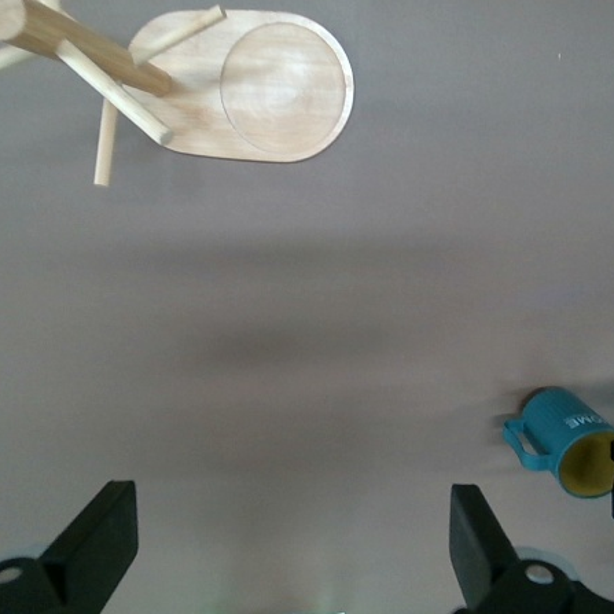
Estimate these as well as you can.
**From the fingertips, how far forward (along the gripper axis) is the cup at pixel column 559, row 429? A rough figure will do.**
~35 centimeters

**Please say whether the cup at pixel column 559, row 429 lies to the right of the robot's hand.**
yes

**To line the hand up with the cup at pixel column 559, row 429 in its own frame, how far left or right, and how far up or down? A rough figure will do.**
right: 24 centimeters, down: 10 centimeters

